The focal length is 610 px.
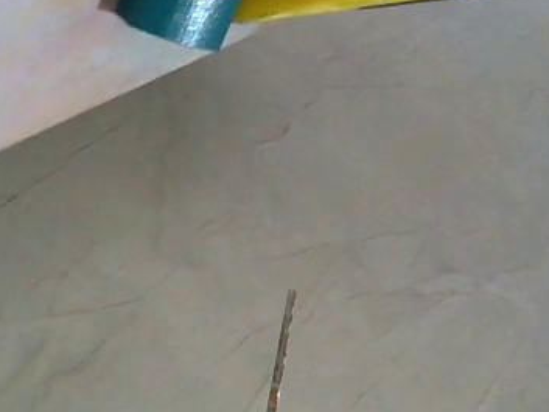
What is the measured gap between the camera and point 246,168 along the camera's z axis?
247 millimetres

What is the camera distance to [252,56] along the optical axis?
0.939ft

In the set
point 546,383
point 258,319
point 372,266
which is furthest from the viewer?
point 546,383

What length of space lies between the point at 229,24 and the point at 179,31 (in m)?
0.01

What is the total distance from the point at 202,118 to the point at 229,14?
131 millimetres

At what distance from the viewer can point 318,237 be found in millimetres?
250

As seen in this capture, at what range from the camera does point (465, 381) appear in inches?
9.95

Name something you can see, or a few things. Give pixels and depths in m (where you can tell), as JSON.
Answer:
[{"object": "key", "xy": [279, 364]}, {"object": "teal-blue padlock", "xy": [178, 8], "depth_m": 0.114}]

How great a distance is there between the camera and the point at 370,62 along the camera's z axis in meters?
0.34

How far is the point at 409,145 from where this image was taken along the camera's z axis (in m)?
0.32

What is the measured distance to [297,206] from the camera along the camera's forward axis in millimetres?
252

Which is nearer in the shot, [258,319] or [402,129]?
[258,319]

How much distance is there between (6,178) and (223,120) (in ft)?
0.31

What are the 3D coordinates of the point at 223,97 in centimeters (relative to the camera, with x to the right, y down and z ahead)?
(-2.2, -4.6, 26.1)

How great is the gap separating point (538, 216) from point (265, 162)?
18.5 centimetres

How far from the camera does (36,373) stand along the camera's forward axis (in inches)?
6.46

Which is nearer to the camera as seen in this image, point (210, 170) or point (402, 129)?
point (210, 170)

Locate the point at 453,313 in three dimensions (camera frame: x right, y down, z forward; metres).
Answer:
(0.079, 0.048, 0.271)
